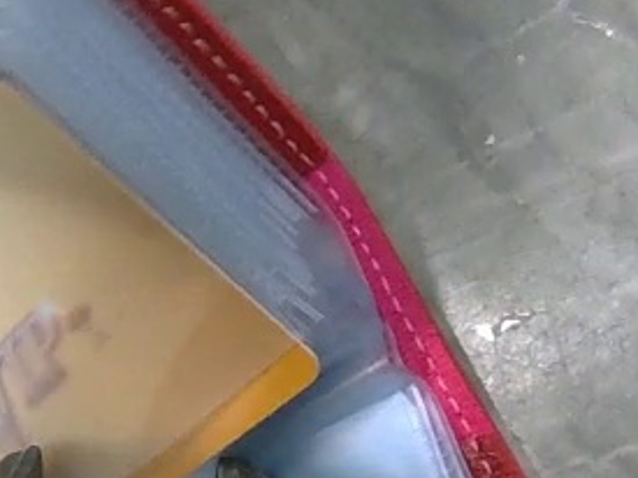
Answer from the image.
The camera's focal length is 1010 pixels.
- Give an estimate of the distance between point (353,446) and point (198,12). (Unit: millimetres)
= 62
- Give an estimate of the distance between point (571,31) and point (168,237). (Unit: millimetres)
= 54
- Give an estimate of the distance between point (77,196) and point (555,395). (Unit: millimetres)
= 65
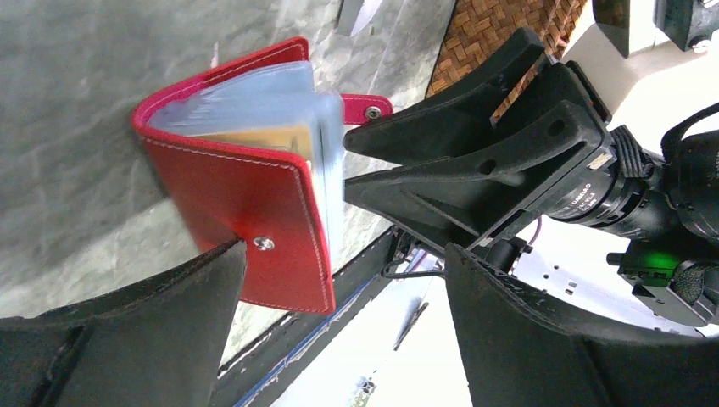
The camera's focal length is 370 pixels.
- Give an estimate of the distance between point (143,41) and point (630,100). (Unit: millimetres)
= 196
- Give an estimate of the distance between point (341,319) and point (628,207). (Unit: millimetres)
= 313
- Give an estimate of the distance between point (121,171) and point (236,264). (Unit: millimetres)
= 55
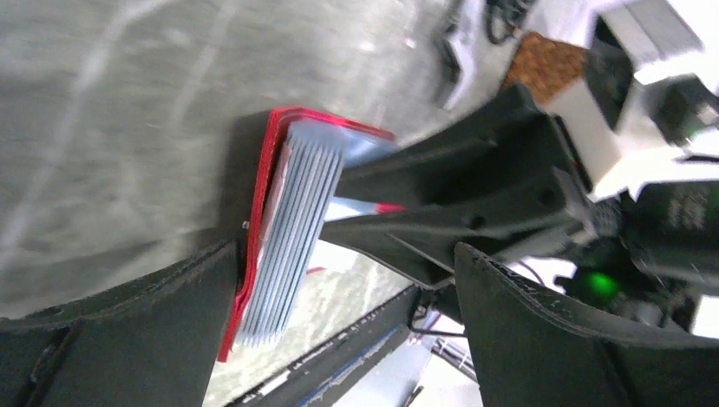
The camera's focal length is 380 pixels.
- Give an estimate of the distance between point (549,298) and point (688,197). (Unit: millimetres)
= 163
- Give an estimate of the distance between point (469,189) and point (78,219). (Unit: millimetres)
= 183
- Give an estimate of the distance between point (315,217) and point (219,345). (Unit: millimetres)
= 59
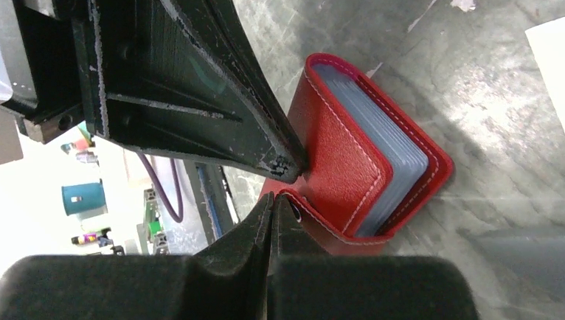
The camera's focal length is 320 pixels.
- Give an estimate of the distance between point (209,230) and point (325,105). (Unit: millimetres)
= 310
- Give an estimate of the distance between point (400,90) and point (19,221). (Unit: millimetres)
= 3201
- Give an estimate of the distance between point (37,294) and point (61,50). (Unit: millimetres)
= 108
